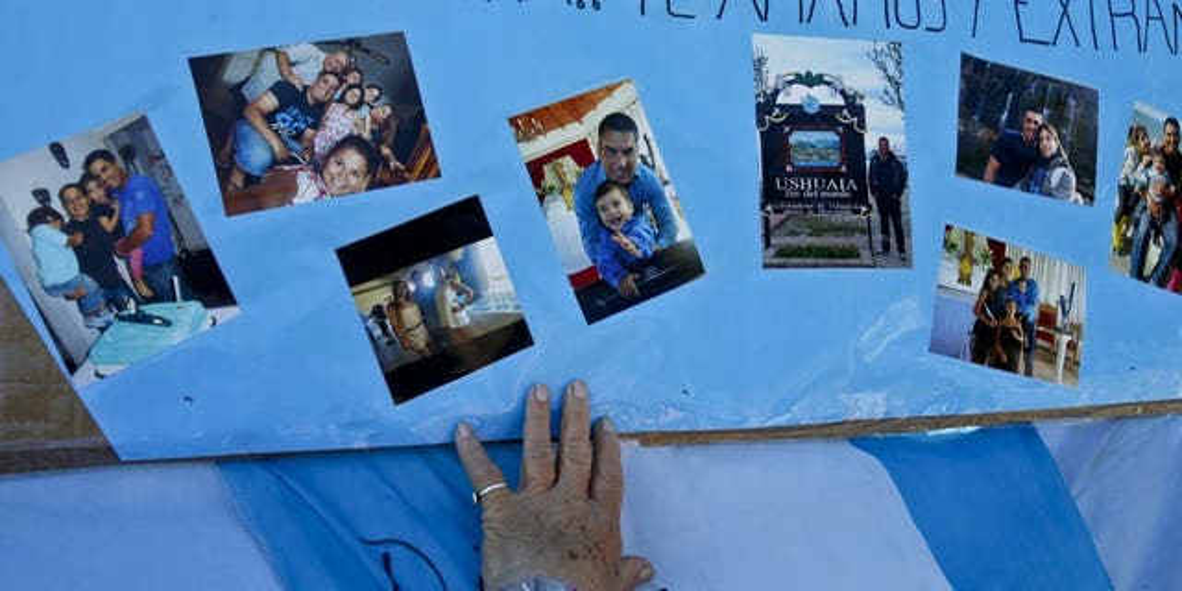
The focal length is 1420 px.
Query: dist the photo of family group located at 313,120 to the spot at 669,390? Reply in plain English.
Result: Going straight from the photo of family group located at 313,120 to the spot at 669,390 covers 12.3 inches.
Query: How much distance separates the camera from the photo of family group located at 313,120? Reply in plain English.
Result: The estimated depth of the photo of family group located at 313,120 from the camera is 36.2 inches.
Query: Less than 20 inches between the lens and the spot at 1024,82? Answer yes or no.
Result: No.
Query: Compute the depth of the spot at 1055,311 in camera coordinates. Reply in plain English.
Result: The camera sees the spot at 1055,311 at a depth of 42.9 inches.
Query: What's the distance between the spot at 1055,311 and the spot at 1024,82? Reply in plain English.
Result: A string stretched from the spot at 1055,311 to the spot at 1024,82 would measure 7.0 inches.
Query: Give me the range from the camera to the spot at 669,390. Reply in plain English.
Result: In camera coordinates, the spot at 669,390 has a depth of 39.8 inches.
Query: depth of the spot at 375,318
Reply in plain English.
Result: From the viewpoint of this photo, the spot at 375,318 is 37.1 inches away.
